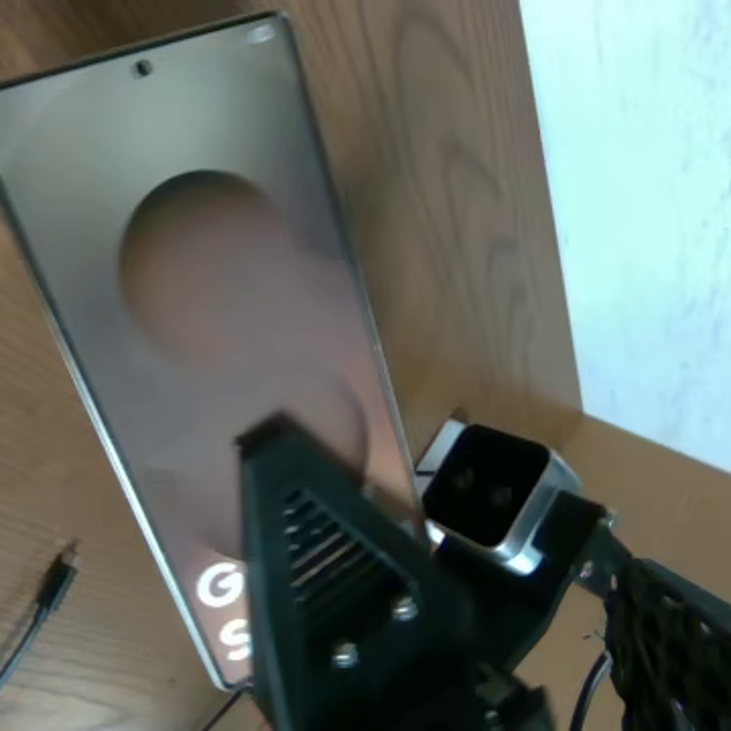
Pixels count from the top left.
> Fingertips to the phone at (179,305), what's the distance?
Distance is 7.8 centimetres.
